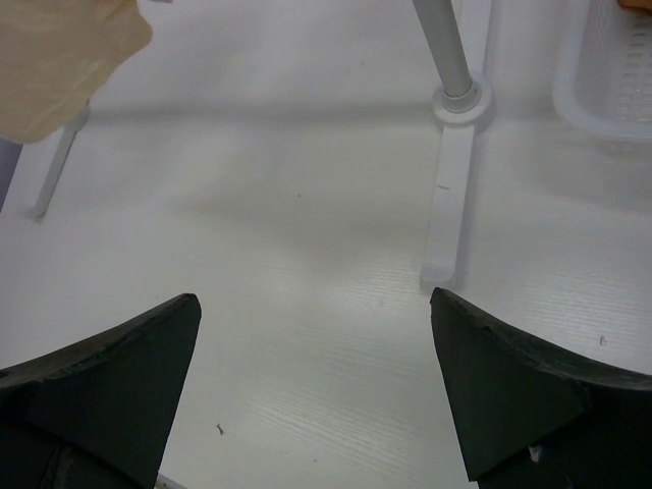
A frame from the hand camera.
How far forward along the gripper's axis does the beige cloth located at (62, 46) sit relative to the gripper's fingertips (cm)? ~29.0 cm
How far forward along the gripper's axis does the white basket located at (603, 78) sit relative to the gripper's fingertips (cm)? ~25.6 cm
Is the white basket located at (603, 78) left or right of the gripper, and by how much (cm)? 24.9 cm to the right
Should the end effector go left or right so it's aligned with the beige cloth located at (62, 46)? left
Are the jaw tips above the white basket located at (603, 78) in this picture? no
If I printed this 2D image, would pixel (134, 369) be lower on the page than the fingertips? yes
